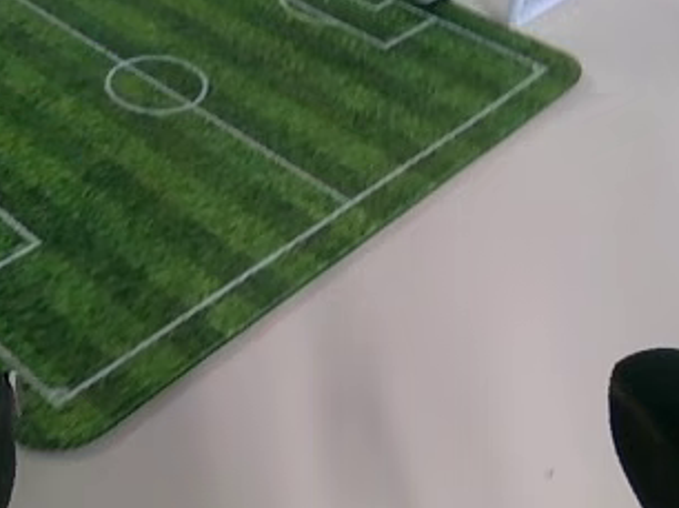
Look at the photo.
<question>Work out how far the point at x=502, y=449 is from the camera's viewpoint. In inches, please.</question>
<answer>around 7.7 in</answer>
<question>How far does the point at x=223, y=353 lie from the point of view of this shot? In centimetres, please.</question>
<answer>around 21.4 cm</answer>
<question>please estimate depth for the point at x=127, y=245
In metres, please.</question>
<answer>around 0.239 m</answer>
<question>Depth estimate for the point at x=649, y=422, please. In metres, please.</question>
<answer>around 0.093 m</answer>
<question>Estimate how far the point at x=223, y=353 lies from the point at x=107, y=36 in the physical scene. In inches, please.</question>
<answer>around 6.2 in</answer>
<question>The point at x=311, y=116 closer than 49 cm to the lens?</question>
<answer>yes</answer>
